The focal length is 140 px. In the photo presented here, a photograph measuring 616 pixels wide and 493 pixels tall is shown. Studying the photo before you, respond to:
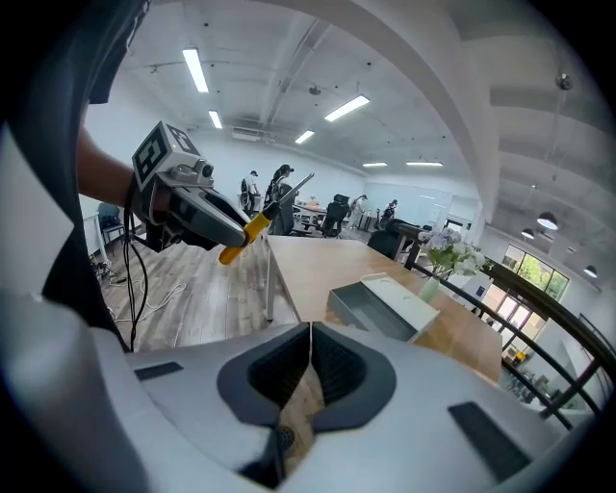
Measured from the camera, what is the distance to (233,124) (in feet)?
11.455

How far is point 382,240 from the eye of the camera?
1.168 m

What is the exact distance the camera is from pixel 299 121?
362.8 cm

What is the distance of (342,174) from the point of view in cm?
551.0

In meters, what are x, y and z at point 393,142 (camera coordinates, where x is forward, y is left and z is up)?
(3.686, -2.643, 3.390)

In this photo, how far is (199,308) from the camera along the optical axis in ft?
3.570

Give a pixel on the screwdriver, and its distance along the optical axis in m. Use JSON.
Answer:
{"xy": [252, 227], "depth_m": 0.165}

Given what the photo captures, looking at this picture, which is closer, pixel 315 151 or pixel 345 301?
pixel 345 301

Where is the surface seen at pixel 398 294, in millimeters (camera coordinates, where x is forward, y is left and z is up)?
(421, -288, -148)

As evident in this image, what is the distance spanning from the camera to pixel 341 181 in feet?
18.222

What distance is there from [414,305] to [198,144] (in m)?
6.457

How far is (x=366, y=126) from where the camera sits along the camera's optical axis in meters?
3.303

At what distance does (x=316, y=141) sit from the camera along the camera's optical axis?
15.430 feet

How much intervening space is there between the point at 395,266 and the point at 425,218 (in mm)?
4652

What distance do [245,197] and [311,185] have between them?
8.030ft

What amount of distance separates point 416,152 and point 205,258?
20.146 feet

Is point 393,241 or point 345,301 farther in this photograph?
point 393,241
